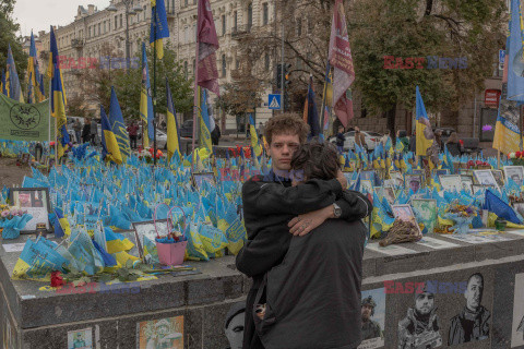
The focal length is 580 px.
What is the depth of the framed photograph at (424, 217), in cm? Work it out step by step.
Opposite edges: (424, 198), (424, 232)
Physical span ~ 27.4 cm
Span in the image = 232 - 198 = 34 px
Distance = focal length * physical span / span in the image = 580 * 27.4 / 34 = 467.4 cm
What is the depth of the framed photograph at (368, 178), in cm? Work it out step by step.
Opposite edges: (360, 181), (378, 181)
Physical span ~ 18.4 cm
Span in the image = 378 - 360 = 18 px
Distance = focal length * physical span / span in the image = 580 * 18.4 / 18 = 592.9 cm
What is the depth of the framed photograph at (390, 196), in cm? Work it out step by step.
Opposite edges: (387, 186), (392, 204)
Physical span ~ 15.7 cm
Span in the image = sqrt((392 - 387)**2 + (204 - 186)**2) = 19 px
Distance = focal length * physical span / span in the image = 580 * 15.7 / 19 = 479.3 cm
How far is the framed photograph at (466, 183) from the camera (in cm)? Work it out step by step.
Opposite edges: (465, 174), (468, 191)
Physical span ~ 18.9 cm
Span in the image = sqrt((468 - 465)**2 + (191 - 174)**2) = 17 px
Distance = focal length * physical span / span in the image = 580 * 18.9 / 17 = 644.8 cm
